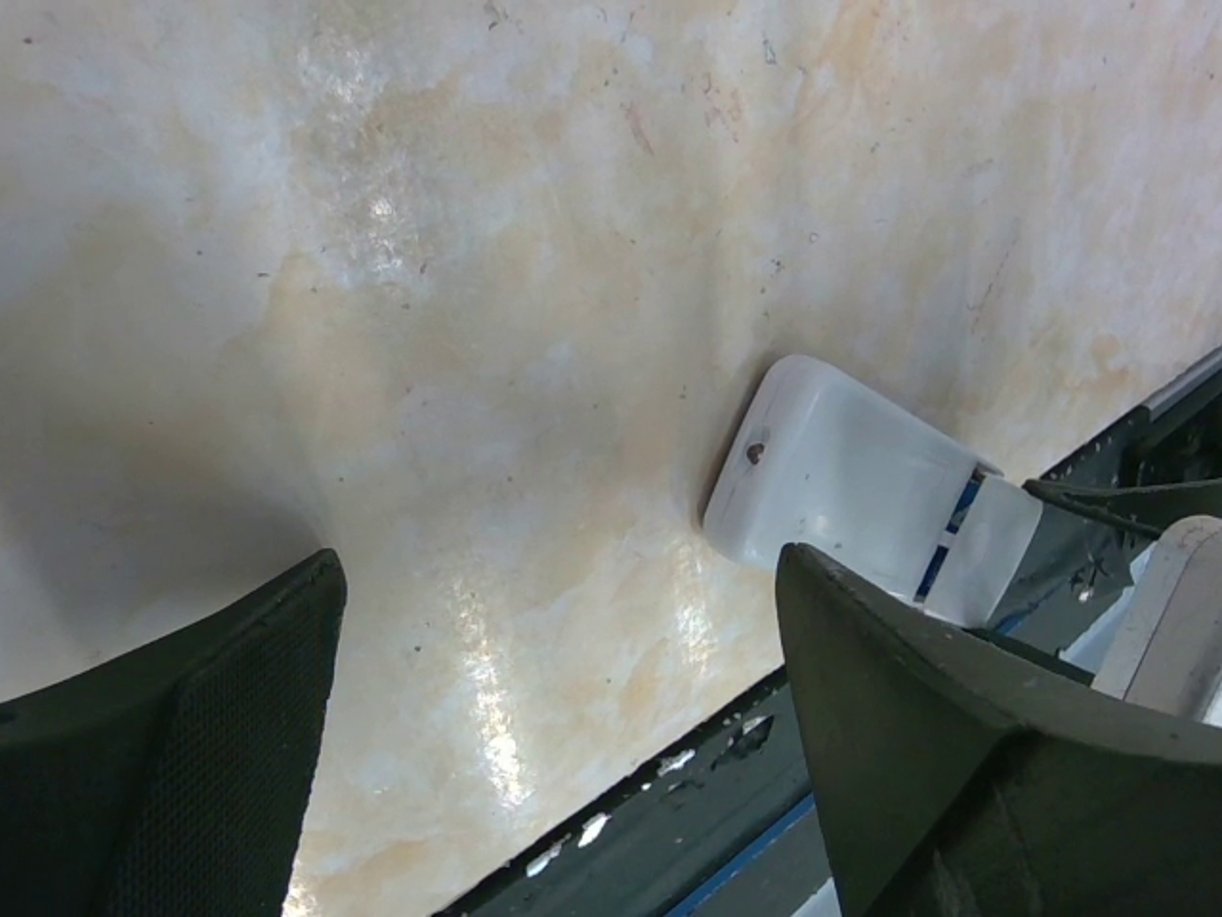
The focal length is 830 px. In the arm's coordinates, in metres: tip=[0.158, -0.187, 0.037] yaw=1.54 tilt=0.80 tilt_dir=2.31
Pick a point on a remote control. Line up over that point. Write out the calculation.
Remote control: pixel (841, 476)
Where the gripper would land: (484, 514)
Error right in the picture ≈ 0.101 m
Error up in the picture ≈ -0.010 m (measured parallel to the ground, though from here the point appears above the landing spot)
Picture right, in the arm's axes = (cos(yaw), sin(yaw)) = (cos(1.54), sin(1.54)) = (0.031, 1.000)
Picture up, in the arm's axes = (-sin(yaw), cos(yaw)) = (-1.000, 0.031)
Move = error right × picture right + error up × picture up = 0.101 × (0.031, 1.000) + (-0.010) × (-1.000, 0.031) = (0.013, 0.101) m
New position = tip + move = (0.158, -0.187) + (0.013, 0.101) = (0.171, -0.086) m
Length of the move = √(0.013² + 0.101²) = 0.102 m
Lined up to begin with (within 0.02 m)? 0.102 ≥ 0.02, so no
